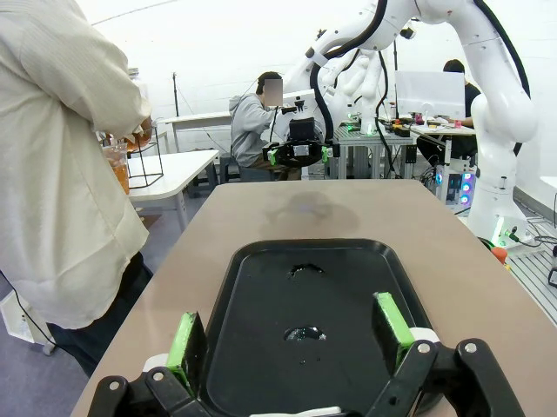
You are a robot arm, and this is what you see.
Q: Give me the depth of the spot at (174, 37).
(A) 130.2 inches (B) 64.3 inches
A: A
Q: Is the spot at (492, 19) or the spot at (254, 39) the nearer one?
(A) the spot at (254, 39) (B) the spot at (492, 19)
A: B
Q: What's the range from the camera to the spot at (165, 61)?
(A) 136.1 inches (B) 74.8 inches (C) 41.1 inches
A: A
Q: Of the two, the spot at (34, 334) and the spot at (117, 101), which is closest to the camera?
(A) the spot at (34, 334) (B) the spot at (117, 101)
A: B
